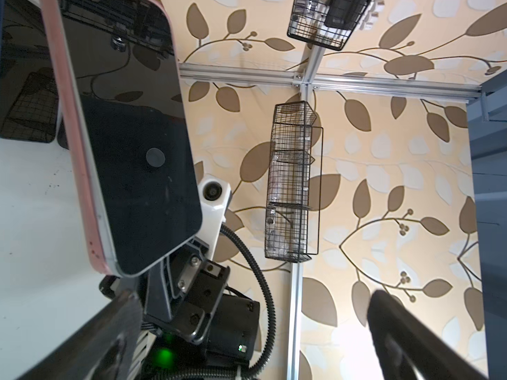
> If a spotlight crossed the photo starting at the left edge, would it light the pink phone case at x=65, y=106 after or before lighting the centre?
before
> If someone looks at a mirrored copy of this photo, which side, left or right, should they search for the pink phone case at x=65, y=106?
right
